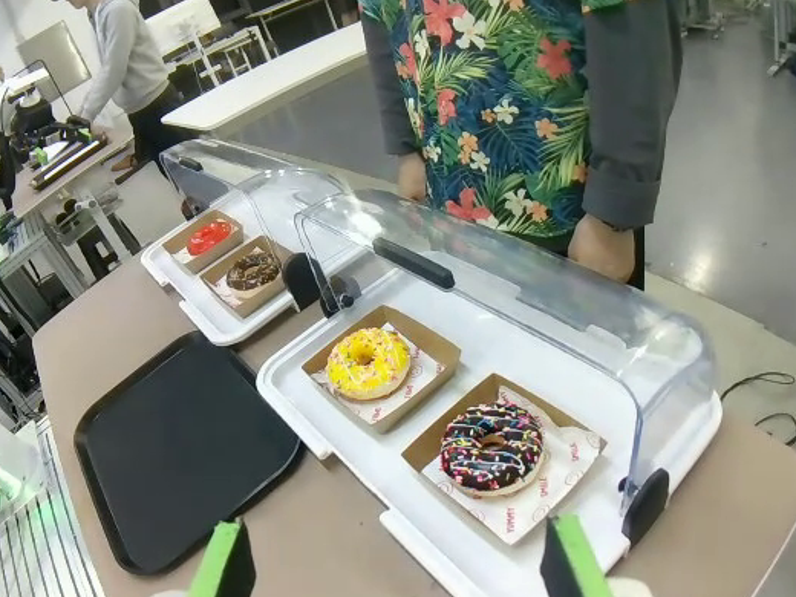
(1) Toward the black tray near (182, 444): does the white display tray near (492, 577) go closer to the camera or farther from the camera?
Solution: farther
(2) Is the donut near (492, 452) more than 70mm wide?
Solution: yes
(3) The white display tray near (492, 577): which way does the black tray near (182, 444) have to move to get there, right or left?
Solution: right
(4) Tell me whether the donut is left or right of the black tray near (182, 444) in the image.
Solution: right
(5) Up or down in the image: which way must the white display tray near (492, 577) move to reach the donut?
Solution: up
